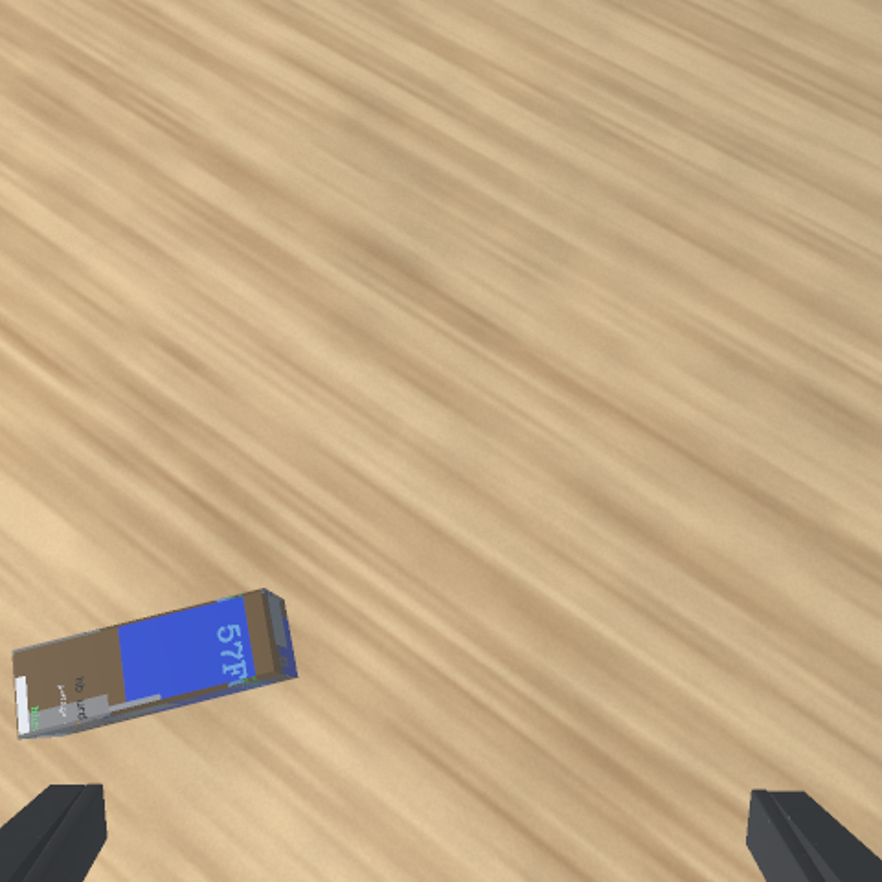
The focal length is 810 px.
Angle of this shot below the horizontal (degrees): 71 degrees
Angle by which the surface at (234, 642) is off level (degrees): 0 degrees
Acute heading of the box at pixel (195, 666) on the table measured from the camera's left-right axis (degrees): 14 degrees
